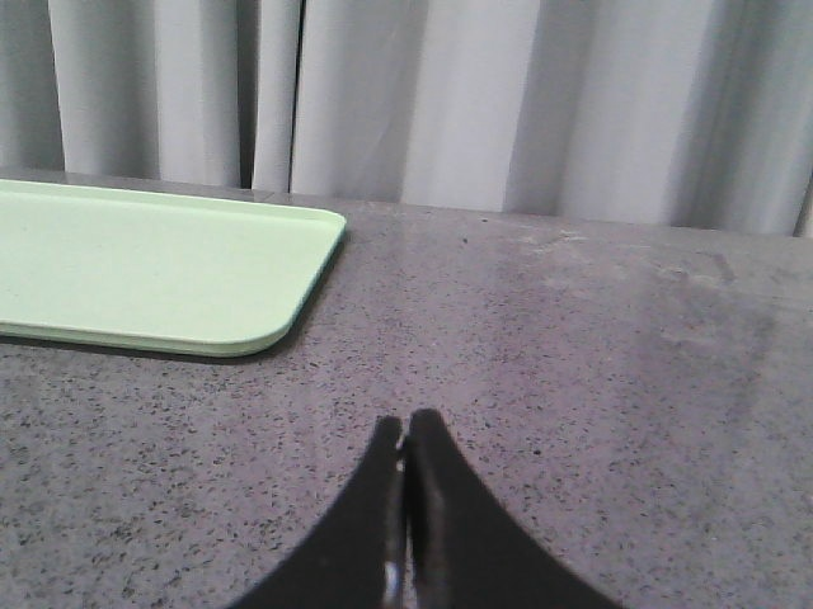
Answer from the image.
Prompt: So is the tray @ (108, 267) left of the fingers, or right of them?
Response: Easy: left.

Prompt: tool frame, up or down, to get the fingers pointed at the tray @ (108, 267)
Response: Go down.

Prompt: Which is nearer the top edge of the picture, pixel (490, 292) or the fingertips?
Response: Pixel (490, 292) is nearer the top of the picture than the fingertips.

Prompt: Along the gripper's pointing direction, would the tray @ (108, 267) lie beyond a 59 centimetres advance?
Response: No.

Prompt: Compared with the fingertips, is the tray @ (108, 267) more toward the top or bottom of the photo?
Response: The tray @ (108, 267) is nearer the top of the photo than the fingertips.

